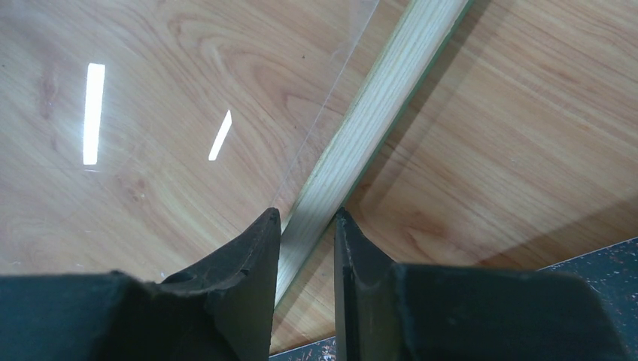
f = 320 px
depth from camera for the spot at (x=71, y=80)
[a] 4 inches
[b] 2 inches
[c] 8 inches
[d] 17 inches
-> [c]
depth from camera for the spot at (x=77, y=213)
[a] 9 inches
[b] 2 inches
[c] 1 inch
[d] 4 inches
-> [a]
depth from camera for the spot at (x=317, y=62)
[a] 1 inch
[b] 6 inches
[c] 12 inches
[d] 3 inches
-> [b]
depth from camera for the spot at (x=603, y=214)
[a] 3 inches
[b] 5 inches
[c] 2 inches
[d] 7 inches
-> [b]
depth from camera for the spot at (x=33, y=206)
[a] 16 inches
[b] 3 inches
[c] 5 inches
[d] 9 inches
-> [d]
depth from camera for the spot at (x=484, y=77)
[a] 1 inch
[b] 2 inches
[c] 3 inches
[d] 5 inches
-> [d]
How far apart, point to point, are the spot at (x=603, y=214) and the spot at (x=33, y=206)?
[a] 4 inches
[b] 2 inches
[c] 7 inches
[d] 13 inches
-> [d]
